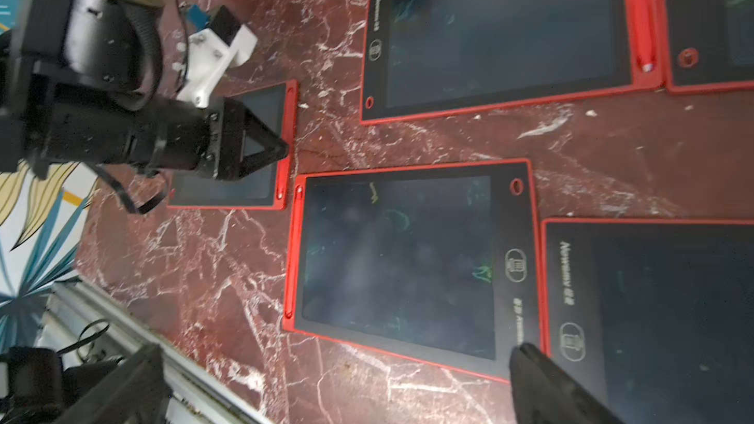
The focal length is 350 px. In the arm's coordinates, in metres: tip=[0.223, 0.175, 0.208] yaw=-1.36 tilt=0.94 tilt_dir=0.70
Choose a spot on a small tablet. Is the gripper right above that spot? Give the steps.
Small tablet: at (413, 254)
Spot straight below the gripper: (484, 320)
Offset right in the image ≈ -0.049 m
Offset up in the image ≈ 0.044 m
Image right, in the arm's axes = (cos(yaw), sin(yaw)) = (cos(-1.36), sin(-1.36)) = (0.209, -0.978)
Image up, in the arm's axes = (-sin(yaw), cos(yaw)) = (0.978, 0.209)
Move = offset right × image right + offset up × image up = -0.049 × (0.209, -0.978) + 0.044 × (0.978, 0.209) = (0.033, 0.057) m
New position = tip + move = (0.223, 0.175) + (0.033, 0.057) = (0.256, 0.232) m
Length of the move = √(0.033² + 0.057²) = 0.066 m
Lined up (within 0.02 m)? 0.066 ≥ 0.02, so no
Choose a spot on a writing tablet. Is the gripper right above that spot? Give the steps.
Writing tablet: at (693, 312)
Spot straight below the gripper: (484, 320)
Offset right in the image ≈ 0.111 m
Offset up in the image ≈ 0.007 m
Image right, in the arm's axes = (cos(yaw), sin(yaw)) = (cos(-1.36), sin(-1.36)) = (0.209, -0.978)
Image up, in the arm's axes = (-sin(yaw), cos(yaw)) = (0.978, 0.209)
Move = offset right × image right + offset up × image up = 0.111 × (0.209, -0.978) + 0.007 × (0.978, 0.209) = (0.030, -0.107) m
New position = tip + move = (0.223, 0.175) + (0.030, -0.107) = (0.253, 0.068) m
Length of the move = √(0.030² + (-0.107)²) = 0.111 m
Lined up (within 0.02 m)? 0.111 ≥ 0.02, so no
